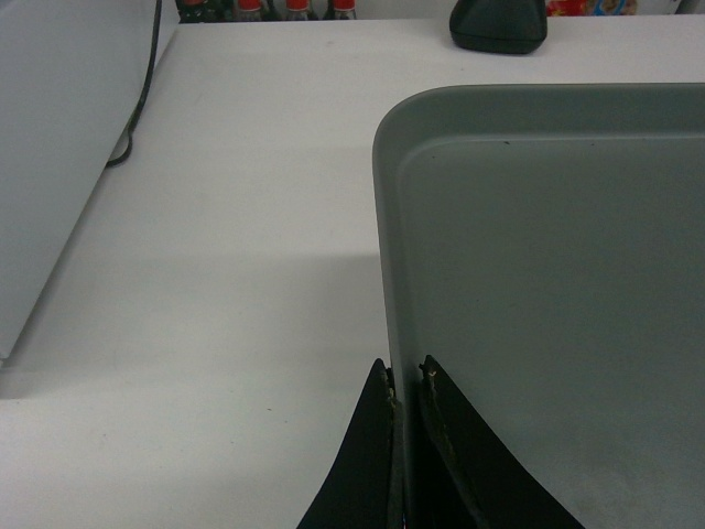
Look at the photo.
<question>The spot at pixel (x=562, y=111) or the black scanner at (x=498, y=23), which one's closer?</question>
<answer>spot at pixel (x=562, y=111)</answer>
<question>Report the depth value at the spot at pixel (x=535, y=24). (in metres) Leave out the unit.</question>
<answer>0.42</answer>
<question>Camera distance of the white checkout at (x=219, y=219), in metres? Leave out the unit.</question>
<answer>0.28</answer>
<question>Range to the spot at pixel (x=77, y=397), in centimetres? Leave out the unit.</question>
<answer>20</answer>
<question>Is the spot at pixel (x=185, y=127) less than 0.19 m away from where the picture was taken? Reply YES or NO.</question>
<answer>NO</answer>
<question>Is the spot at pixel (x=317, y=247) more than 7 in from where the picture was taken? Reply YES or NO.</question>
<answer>YES</answer>
